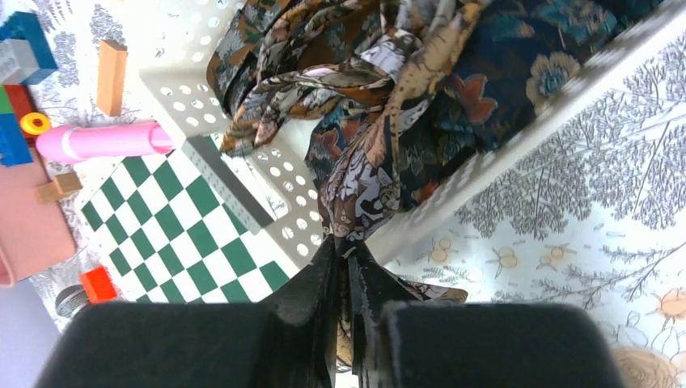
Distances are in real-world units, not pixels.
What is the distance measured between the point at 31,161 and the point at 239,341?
23.15 inches

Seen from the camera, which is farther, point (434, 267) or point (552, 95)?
point (434, 267)

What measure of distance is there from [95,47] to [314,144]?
12.34 inches

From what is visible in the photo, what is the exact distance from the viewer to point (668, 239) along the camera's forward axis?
0.641 feet

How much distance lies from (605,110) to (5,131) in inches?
24.47

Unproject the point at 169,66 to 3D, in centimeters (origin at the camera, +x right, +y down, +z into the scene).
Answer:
(-12.7, -9.4, 24.9)

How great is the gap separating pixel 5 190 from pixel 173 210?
0.265 m

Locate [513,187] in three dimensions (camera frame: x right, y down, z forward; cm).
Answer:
(10.8, -0.7, 22.5)

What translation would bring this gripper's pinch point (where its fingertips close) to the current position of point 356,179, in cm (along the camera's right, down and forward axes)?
(0.4, -2.5, -2.6)

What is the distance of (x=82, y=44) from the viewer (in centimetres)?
38.3

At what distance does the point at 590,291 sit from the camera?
0.222 m

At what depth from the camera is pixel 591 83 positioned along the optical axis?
0.126 metres

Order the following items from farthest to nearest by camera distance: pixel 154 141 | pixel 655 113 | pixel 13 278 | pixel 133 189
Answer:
1. pixel 13 278
2. pixel 133 189
3. pixel 154 141
4. pixel 655 113

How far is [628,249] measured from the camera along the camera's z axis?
20.6 centimetres

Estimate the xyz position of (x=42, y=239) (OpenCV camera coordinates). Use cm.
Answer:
(-43.0, 5.9, 48.9)

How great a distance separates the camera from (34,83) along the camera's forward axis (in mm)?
443

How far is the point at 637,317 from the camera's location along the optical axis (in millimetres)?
214

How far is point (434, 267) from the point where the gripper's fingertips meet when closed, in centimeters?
14.1

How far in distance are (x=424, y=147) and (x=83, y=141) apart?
370 mm

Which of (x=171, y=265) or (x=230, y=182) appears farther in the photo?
(x=171, y=265)

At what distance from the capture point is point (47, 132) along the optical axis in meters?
0.401

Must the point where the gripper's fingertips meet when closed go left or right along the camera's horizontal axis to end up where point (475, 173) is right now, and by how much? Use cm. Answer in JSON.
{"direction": "right", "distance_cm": 6.0}

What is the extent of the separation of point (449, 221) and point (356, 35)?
0.140 meters

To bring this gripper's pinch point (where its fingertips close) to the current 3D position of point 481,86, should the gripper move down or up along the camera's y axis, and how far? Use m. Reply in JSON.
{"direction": "up", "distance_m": 0.065}

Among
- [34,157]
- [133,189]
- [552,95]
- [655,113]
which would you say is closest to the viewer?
[552,95]

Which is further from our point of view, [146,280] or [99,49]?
[146,280]

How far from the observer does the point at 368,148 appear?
0.409 feet
